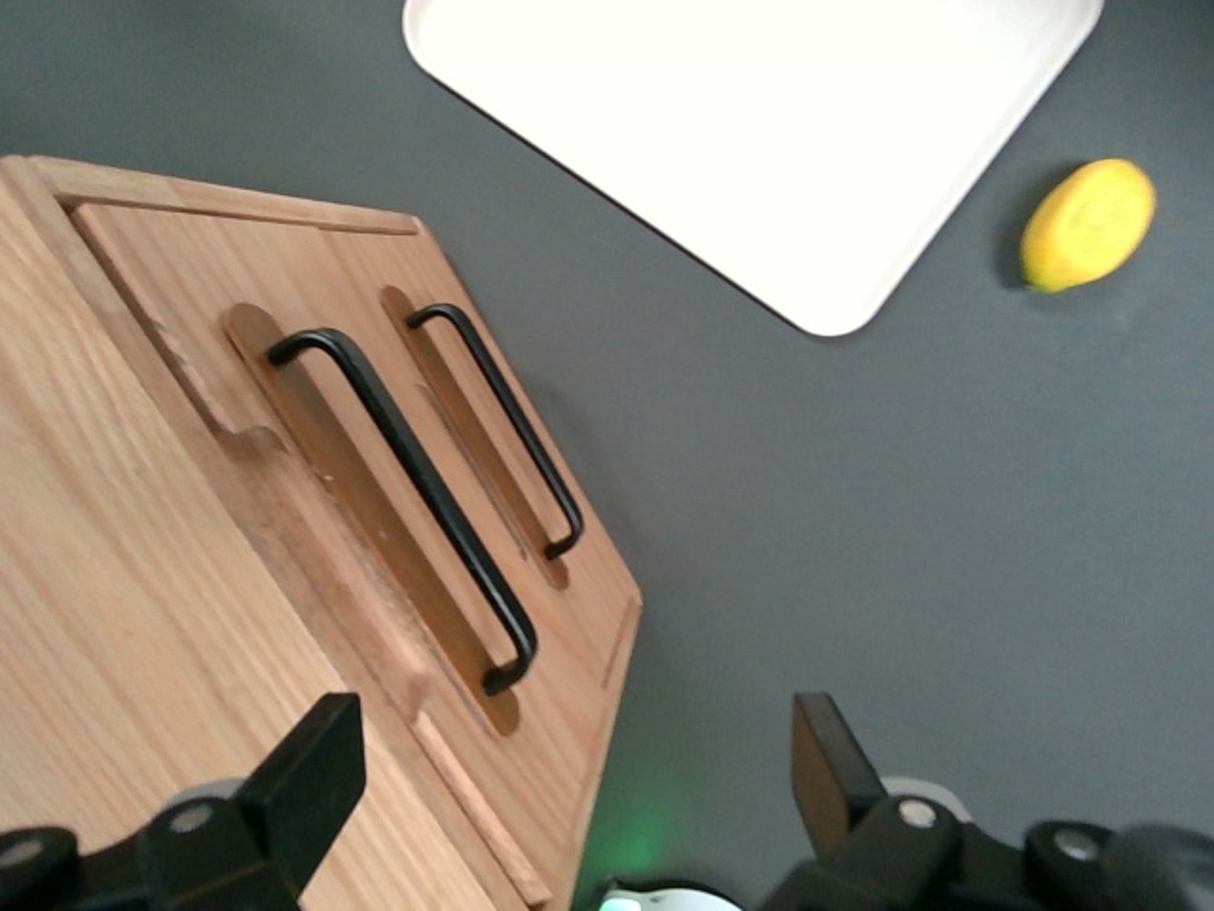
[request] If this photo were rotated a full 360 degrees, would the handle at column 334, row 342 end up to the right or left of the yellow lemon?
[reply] left
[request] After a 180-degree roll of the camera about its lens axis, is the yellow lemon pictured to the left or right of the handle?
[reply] left
